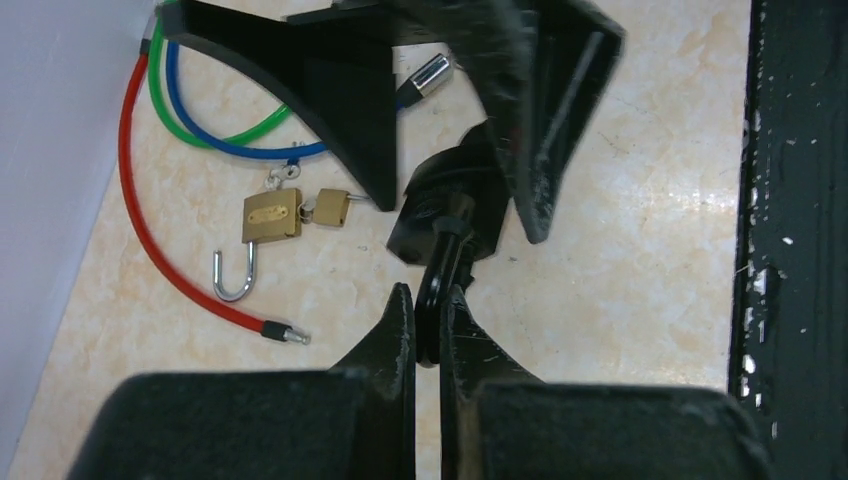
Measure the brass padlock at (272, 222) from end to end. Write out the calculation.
True span: about 5.3 cm
Endpoints: (272, 191), (272, 240)
Span in pixels = 240 - 191 = 49 px
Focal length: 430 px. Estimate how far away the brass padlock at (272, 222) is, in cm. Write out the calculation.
Depth = focal length * true span / span in pixels = 430 * 5.3 / 49 = 46.5 cm
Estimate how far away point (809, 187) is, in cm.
31.5
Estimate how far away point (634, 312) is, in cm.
33.5
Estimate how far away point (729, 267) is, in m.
0.322
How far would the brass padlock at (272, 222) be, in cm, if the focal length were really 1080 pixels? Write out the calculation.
Depth = focal length * true span / span in pixels = 1080 * 5.3 / 49 = 116.8 cm
